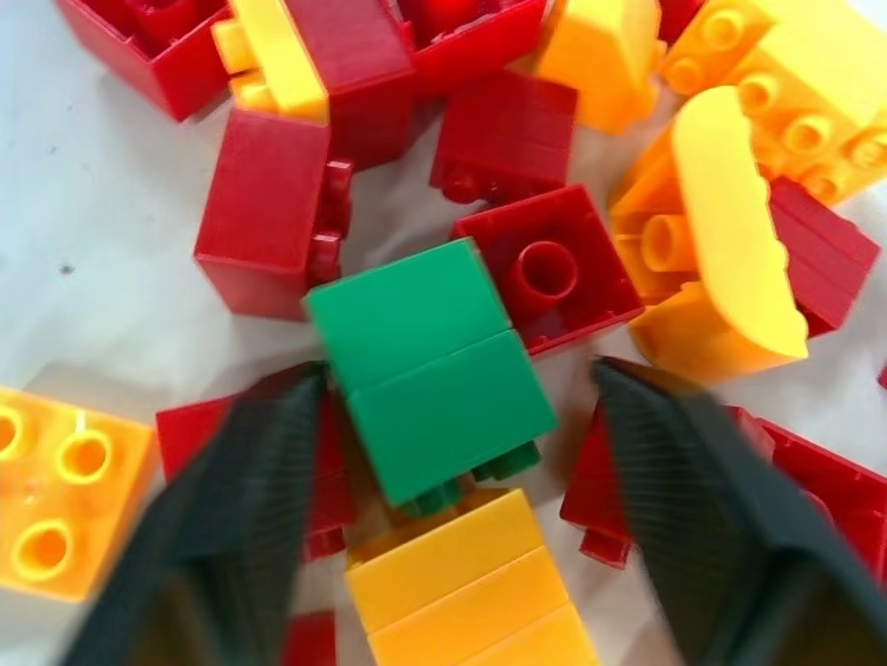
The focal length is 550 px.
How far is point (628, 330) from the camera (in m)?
0.121
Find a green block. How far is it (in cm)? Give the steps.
Location: (390, 319)
Endpoints: (325, 344), (491, 281)
Apparent span = sqrt((491 - 325)^2 + (344 - 281)^2) = 178 px
Real span: about 3.1 cm
Distance = focal length * real span / apparent span = 550 * 3.1 / 178 = 9.6 cm
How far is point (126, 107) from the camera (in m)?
0.121
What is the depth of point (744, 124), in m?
0.105
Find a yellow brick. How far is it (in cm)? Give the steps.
Location: (423, 569)
Endpoints: (352, 596), (530, 508)
Apparent span = sqrt((530 - 352)^2 + (596 - 508)^2) = 199 px
Real span: about 3.3 cm
Distance = focal length * real span / apparent span = 550 * 3.3 / 199 = 9.1 cm
